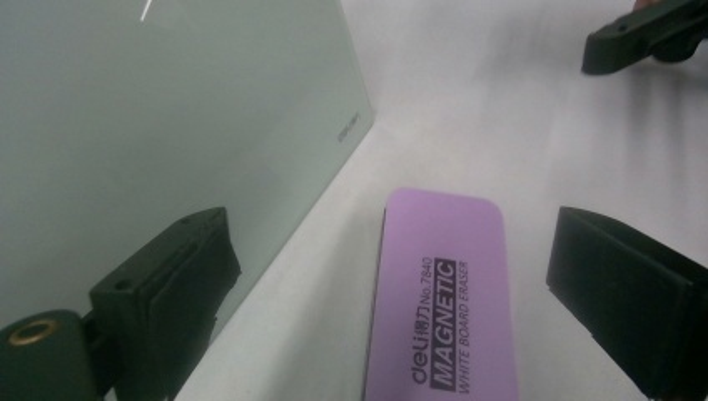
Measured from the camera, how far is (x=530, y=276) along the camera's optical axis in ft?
0.564

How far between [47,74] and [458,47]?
0.819 feet

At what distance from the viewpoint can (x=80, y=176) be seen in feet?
0.315

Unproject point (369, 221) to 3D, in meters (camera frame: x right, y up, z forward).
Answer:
(0.008, -0.010, 0.182)

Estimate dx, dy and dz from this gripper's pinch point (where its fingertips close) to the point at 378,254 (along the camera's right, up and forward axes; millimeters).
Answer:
(2, -18, 60)

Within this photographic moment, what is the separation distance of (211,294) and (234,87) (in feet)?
0.269

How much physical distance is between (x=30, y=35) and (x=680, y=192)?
0.948 feet

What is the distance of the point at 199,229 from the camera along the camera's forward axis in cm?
8.0

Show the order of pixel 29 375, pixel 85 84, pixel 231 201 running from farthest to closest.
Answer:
1. pixel 231 201
2. pixel 85 84
3. pixel 29 375

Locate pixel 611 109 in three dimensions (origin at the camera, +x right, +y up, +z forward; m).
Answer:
(0.172, 0.061, 0.240)

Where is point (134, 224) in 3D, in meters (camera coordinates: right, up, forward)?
(-0.068, -0.007, 0.111)

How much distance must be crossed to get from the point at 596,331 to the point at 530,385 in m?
0.087

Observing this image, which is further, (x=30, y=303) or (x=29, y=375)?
(x=30, y=303)

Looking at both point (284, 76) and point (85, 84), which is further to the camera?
point (284, 76)

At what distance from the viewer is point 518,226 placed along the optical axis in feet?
0.611

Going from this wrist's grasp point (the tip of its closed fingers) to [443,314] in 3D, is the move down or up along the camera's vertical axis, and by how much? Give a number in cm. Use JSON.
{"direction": "down", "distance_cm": 3.4}

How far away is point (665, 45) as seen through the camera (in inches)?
6.22

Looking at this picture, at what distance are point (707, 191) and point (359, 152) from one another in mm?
200

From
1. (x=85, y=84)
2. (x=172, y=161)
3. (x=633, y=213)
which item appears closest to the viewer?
(x=85, y=84)

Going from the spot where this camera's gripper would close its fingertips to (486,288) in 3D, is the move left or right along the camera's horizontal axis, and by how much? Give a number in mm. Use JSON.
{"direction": "right", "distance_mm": 41}

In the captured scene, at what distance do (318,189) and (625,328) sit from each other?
0.458 ft

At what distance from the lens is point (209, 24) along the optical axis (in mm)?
117

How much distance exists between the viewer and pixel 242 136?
13.9cm

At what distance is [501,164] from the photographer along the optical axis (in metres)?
0.208

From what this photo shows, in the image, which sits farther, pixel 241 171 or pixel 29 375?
pixel 241 171

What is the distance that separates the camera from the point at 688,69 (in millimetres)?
268

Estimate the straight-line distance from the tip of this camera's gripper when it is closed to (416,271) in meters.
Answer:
0.036
